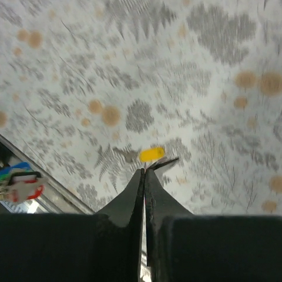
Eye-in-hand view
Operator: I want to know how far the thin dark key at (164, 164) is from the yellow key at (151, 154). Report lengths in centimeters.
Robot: 2.9 cm
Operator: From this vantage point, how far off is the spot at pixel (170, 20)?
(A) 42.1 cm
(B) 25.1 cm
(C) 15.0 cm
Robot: (A)
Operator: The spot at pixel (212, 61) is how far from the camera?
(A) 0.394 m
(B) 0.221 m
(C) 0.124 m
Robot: (A)
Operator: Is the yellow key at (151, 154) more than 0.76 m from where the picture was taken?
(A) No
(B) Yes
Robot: (A)
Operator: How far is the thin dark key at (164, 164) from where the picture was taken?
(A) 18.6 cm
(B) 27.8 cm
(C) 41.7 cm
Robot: (C)
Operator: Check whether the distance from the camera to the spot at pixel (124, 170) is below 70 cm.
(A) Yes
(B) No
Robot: (A)
